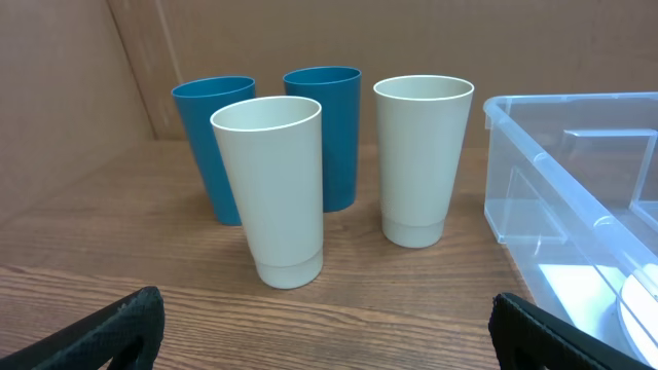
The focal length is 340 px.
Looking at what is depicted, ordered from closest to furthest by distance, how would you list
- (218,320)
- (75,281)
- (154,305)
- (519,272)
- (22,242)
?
(154,305)
(218,320)
(519,272)
(75,281)
(22,242)

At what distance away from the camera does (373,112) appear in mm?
596

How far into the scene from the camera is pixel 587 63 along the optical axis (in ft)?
1.60

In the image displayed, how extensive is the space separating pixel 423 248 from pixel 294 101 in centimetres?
20.7

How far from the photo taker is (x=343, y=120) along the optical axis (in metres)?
0.37

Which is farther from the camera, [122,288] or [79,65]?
[79,65]

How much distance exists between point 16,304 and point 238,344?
9.57 inches

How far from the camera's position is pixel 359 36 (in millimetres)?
535

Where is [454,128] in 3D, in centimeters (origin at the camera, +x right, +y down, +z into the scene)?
(11.0, -5.1, 29.4)

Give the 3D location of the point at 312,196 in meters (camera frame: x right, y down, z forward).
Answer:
(-0.016, 0.009, 0.288)

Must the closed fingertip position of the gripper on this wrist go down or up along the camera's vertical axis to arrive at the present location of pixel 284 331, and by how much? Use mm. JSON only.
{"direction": "down", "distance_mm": 90}

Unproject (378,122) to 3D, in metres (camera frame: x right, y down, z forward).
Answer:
(0.046, -0.060, 0.316)

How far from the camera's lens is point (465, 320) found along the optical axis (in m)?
0.28

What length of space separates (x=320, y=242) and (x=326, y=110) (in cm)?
14.0

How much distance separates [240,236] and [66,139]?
0.39m

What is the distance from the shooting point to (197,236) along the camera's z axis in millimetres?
410

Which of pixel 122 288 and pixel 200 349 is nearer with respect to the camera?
pixel 200 349

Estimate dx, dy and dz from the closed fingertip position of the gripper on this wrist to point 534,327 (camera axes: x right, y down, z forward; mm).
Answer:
(48, -1, -19)

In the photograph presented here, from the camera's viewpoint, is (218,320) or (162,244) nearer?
(218,320)

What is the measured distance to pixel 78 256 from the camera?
1.284 feet

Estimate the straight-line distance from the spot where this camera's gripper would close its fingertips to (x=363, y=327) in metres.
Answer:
0.21

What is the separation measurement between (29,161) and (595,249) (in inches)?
26.92

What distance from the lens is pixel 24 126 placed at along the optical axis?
49.2 cm

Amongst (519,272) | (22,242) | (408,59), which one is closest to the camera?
(519,272)

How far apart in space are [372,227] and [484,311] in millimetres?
154

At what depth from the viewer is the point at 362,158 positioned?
0.57 metres

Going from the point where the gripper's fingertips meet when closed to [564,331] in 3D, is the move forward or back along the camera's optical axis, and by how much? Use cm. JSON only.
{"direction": "back", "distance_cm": 2.6}
